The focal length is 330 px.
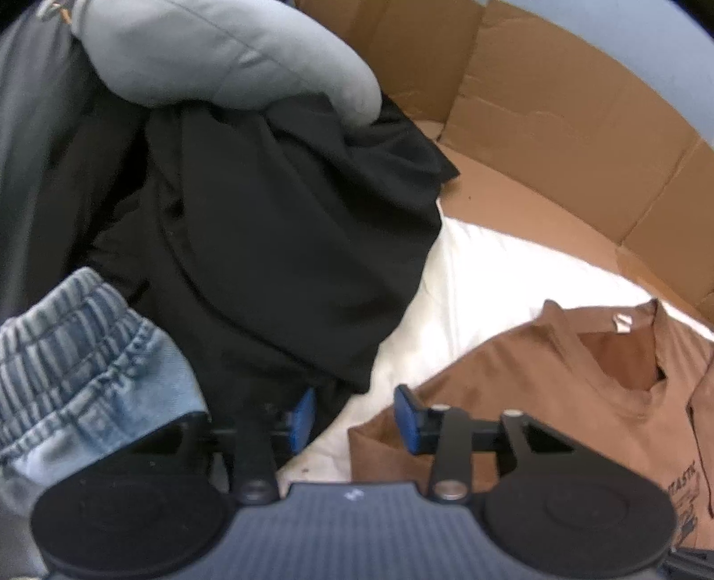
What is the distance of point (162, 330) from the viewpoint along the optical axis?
0.14 metres

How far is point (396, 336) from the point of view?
201mm

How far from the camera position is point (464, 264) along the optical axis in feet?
0.82

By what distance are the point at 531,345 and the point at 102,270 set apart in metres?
0.28

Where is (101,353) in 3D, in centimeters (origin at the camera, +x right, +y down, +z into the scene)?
(-10.3, 1.5, 10.1)

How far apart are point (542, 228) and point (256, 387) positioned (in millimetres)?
350

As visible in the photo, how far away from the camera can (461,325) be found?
0.22 metres

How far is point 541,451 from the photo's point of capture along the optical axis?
3.06 inches

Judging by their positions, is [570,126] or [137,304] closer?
[137,304]

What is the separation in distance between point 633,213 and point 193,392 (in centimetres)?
51.0

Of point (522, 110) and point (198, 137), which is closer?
point (198, 137)

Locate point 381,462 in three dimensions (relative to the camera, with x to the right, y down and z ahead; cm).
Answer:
(1.0, 7.2, 15.1)

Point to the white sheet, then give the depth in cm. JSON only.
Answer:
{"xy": [482, 277], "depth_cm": 25.0}

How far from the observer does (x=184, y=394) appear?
0.13m

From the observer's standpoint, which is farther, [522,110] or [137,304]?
[522,110]

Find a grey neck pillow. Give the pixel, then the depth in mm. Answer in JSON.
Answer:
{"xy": [214, 49], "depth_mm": 112}

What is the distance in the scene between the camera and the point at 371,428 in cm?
16.6

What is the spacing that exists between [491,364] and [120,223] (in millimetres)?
244

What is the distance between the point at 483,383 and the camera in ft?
0.66
